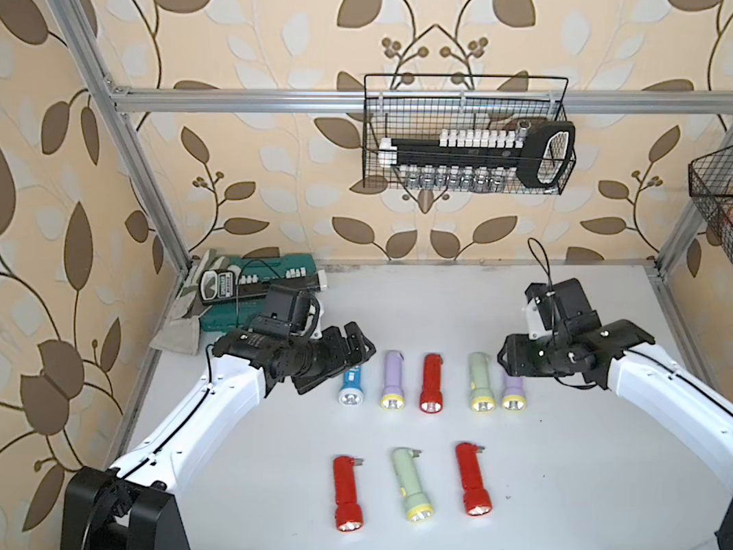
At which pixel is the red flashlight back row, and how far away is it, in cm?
(431, 401), 96.3 cm
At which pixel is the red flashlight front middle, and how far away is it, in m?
(478, 500), 0.850 m
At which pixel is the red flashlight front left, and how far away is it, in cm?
(349, 516), 83.4 cm
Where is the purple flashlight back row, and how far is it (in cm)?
(392, 399), 96.9 cm
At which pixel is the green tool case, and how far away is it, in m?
(222, 316), 1.066 m
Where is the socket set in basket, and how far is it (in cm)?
(543, 154), 85.1 cm
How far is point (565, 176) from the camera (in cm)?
87.7
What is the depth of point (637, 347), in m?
0.588
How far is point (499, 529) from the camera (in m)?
0.862
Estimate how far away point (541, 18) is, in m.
0.837
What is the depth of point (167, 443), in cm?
47.3
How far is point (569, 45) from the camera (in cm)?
86.6
